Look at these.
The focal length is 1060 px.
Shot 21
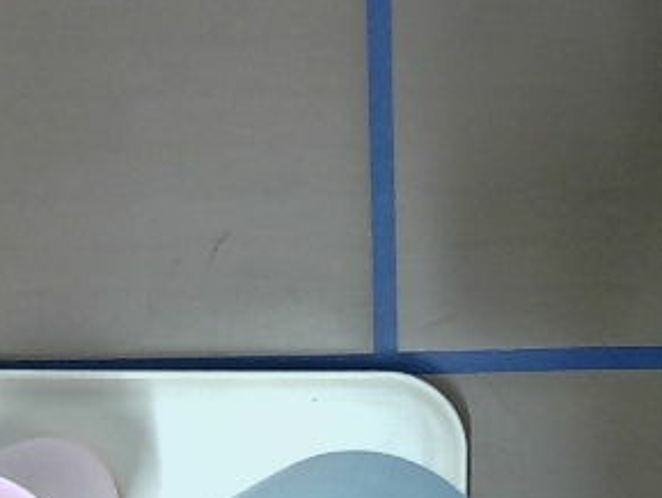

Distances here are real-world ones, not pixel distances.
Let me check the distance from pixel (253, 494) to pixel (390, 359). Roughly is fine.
27 cm

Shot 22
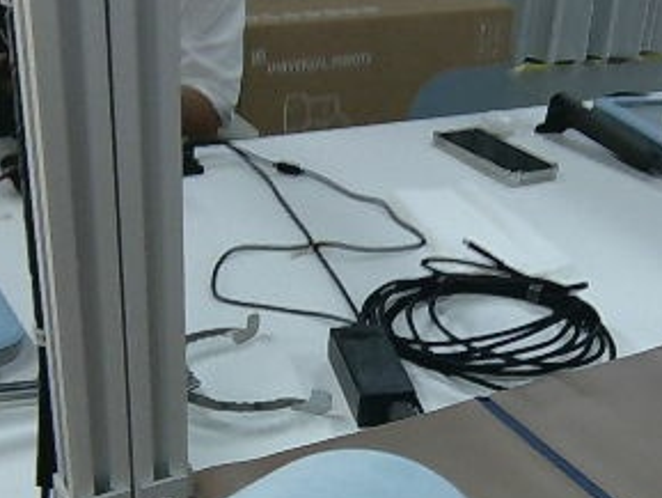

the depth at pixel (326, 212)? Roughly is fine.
116 cm

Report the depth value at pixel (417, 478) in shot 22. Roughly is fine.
21 cm

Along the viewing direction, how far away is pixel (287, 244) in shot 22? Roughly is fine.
109 cm

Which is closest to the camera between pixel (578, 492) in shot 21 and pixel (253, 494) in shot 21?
pixel (253, 494) in shot 21

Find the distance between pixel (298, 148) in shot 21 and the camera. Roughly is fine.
45 cm

